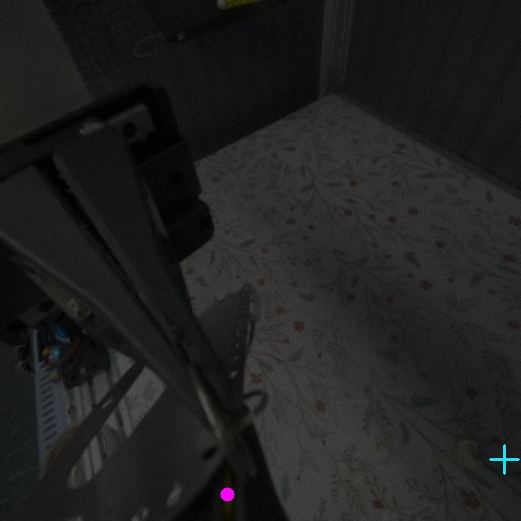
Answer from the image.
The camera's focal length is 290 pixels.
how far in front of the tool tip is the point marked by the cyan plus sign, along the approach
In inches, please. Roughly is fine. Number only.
5

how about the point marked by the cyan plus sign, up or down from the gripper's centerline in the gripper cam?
down

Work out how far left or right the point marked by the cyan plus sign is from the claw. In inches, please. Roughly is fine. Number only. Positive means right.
11

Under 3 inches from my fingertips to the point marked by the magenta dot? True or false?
True

